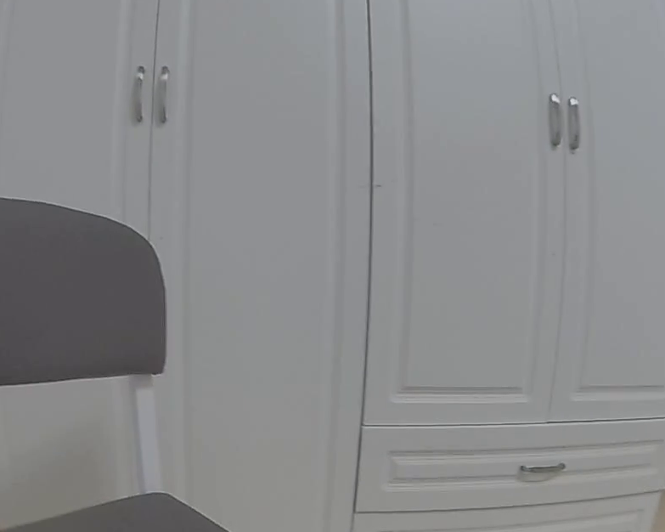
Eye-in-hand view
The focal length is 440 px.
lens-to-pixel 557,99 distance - 0.857m.
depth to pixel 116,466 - 0.727m.
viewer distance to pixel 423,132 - 0.821m.
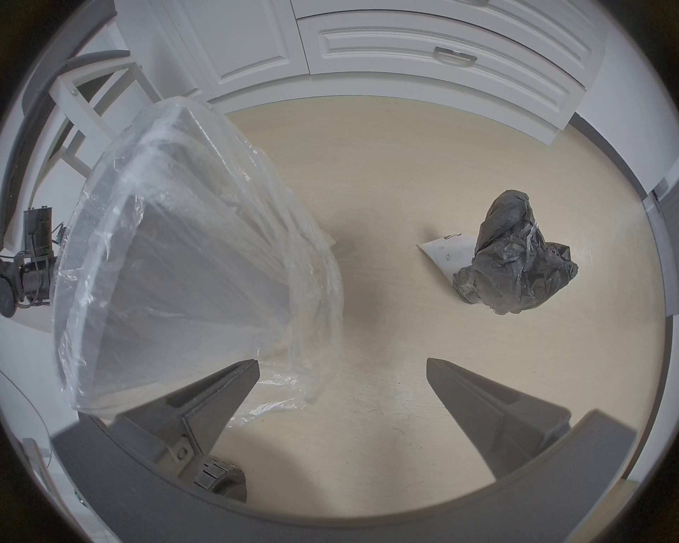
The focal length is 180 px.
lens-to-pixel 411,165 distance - 0.315m.
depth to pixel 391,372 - 0.218m.
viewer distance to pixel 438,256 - 0.241m.
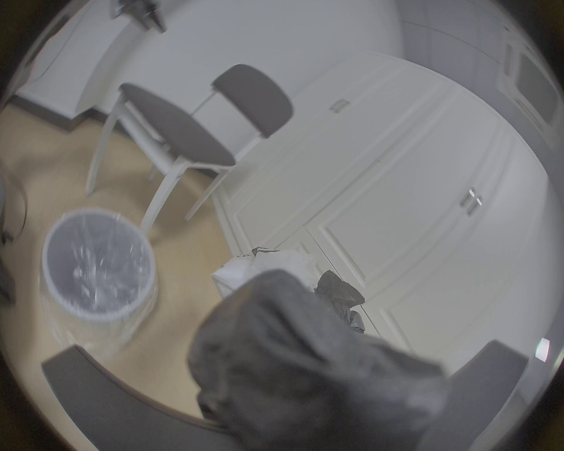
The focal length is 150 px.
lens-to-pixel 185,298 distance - 0.468m.
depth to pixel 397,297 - 0.430m.
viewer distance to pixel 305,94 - 0.851m.
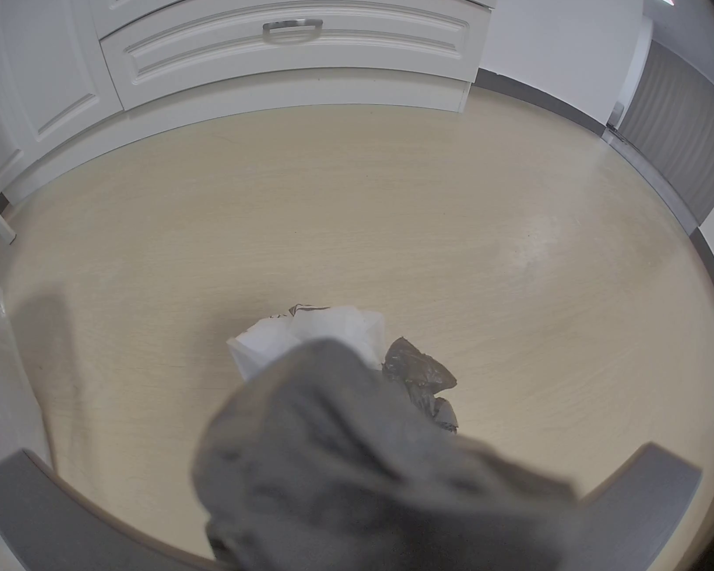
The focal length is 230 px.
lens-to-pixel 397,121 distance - 0.363m.
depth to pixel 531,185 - 0.288m.
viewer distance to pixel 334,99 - 0.389m.
